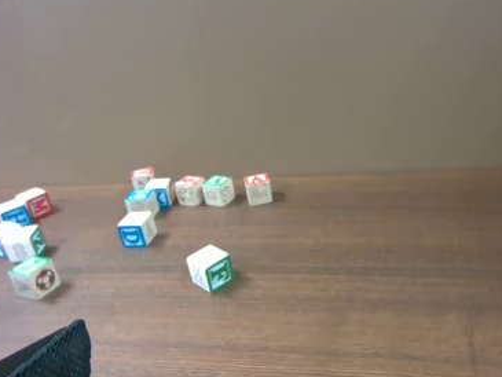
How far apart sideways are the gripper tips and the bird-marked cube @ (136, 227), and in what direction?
left by 7.6 inches
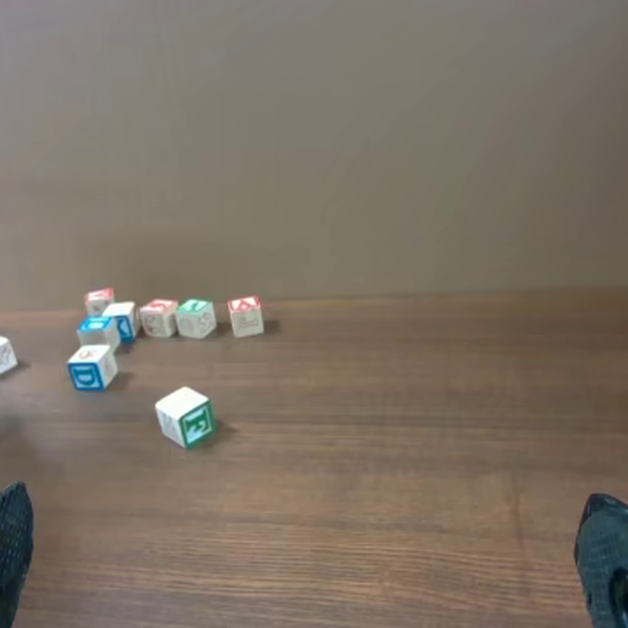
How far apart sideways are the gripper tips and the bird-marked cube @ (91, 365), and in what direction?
left by 7.6 inches
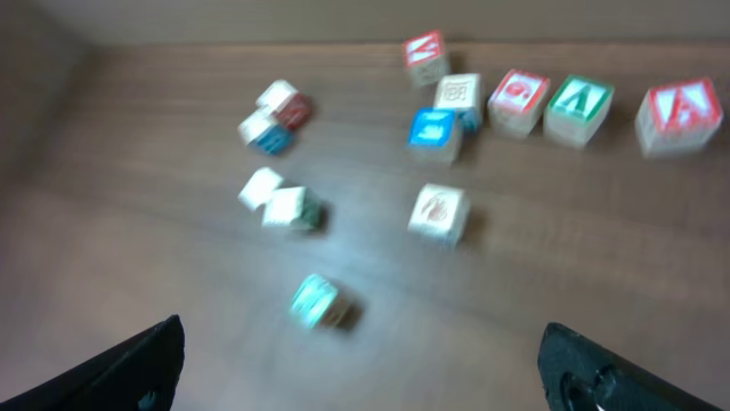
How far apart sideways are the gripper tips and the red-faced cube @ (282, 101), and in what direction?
left by 3.2 inches
